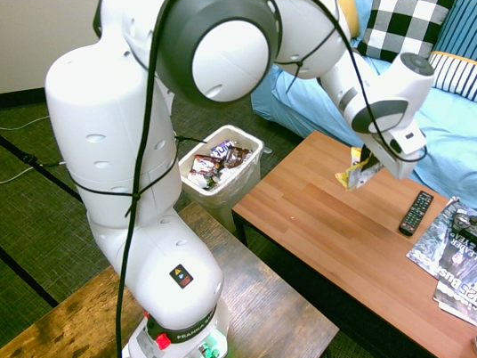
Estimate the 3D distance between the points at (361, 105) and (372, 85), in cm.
4.1
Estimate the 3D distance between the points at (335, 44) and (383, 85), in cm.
20.9
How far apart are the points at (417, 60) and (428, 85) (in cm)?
4.9
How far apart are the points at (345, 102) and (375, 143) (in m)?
0.199
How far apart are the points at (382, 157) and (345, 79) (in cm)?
23.3
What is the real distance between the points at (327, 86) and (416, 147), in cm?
22.0
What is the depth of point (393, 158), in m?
0.743
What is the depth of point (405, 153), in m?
0.689
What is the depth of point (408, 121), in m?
0.688
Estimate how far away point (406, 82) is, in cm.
60.0
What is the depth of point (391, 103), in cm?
59.9
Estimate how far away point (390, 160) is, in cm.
75.5
